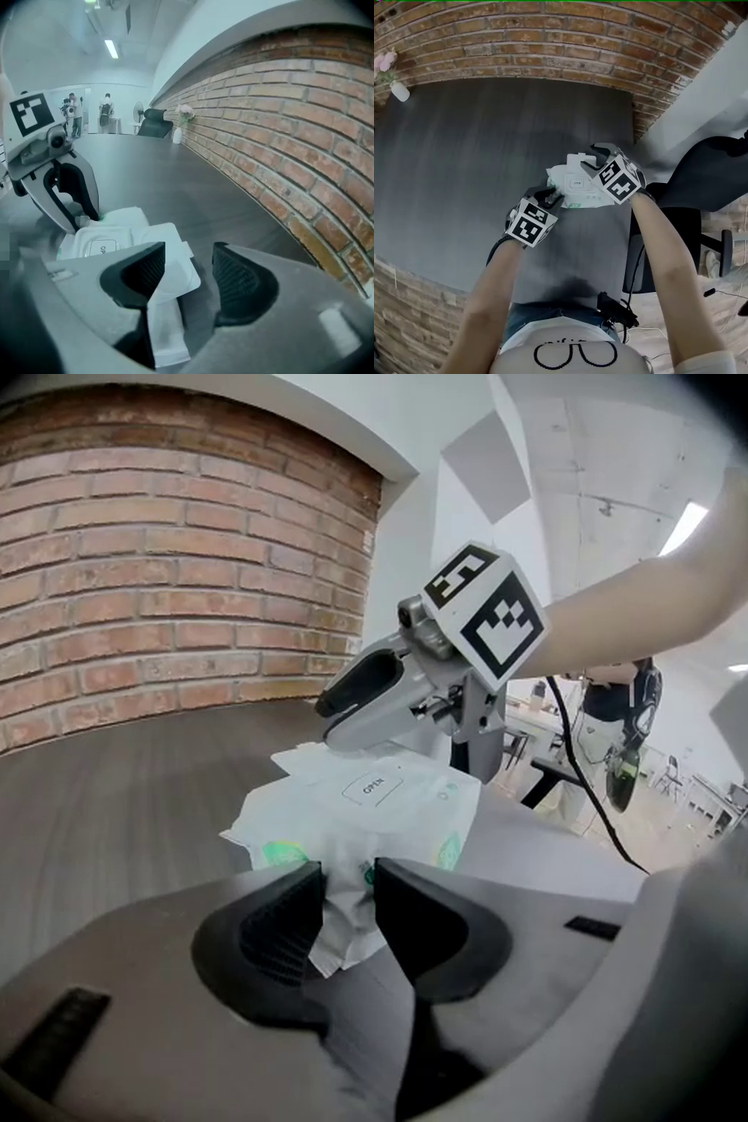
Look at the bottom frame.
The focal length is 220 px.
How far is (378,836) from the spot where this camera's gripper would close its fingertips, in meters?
0.01

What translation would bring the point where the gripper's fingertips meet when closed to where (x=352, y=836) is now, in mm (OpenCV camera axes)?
(-6, -5, 6)

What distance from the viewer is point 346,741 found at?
174mm

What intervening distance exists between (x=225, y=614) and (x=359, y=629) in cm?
37.5

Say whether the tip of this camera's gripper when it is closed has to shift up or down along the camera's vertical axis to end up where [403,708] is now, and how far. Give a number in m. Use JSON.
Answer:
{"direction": "up", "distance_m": 0.083}

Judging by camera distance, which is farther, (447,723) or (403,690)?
(447,723)

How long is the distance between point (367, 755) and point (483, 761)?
1.705 ft

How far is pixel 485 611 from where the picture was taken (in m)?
0.12

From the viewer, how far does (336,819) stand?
4.85 inches

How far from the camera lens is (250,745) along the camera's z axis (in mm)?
277

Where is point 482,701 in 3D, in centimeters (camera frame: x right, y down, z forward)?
(8.5, -3.5, 16.3)

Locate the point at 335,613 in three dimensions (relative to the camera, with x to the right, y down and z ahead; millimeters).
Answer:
(-96, -362, 527)

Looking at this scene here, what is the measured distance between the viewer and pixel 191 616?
293mm

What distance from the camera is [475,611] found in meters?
0.12

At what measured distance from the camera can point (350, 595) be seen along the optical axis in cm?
53.5

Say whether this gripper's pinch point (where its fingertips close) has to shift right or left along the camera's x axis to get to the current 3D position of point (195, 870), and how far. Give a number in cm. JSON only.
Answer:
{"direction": "left", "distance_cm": 11.1}

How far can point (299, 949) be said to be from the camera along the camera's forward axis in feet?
0.21

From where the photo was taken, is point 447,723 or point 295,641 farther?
point 295,641

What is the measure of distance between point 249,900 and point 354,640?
0.67 m

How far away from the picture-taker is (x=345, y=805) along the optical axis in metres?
0.13

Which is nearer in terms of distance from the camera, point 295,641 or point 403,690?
point 403,690

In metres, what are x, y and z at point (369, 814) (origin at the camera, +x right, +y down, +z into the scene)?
(-0.003, 0.040, 0.129)

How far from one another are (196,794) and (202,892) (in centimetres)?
16.8

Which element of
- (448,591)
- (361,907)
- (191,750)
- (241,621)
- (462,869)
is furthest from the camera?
(241,621)

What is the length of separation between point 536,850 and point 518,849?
0.073ft

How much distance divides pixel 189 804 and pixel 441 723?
24.3 centimetres

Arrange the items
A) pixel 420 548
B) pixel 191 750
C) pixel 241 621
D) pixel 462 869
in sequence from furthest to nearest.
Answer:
pixel 420 548 > pixel 241 621 > pixel 191 750 > pixel 462 869
